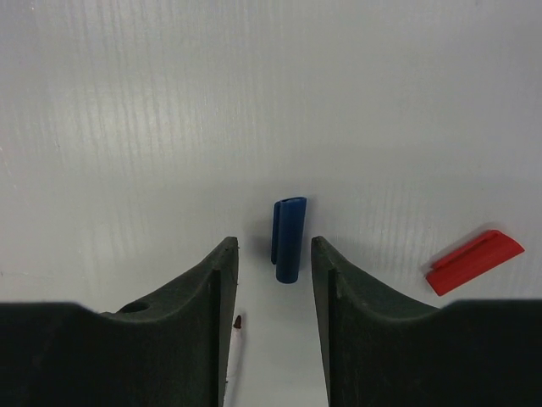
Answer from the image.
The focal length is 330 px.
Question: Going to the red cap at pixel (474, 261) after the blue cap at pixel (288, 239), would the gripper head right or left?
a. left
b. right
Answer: b

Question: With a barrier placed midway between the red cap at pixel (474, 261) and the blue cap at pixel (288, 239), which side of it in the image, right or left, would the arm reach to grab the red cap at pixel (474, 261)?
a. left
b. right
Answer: b

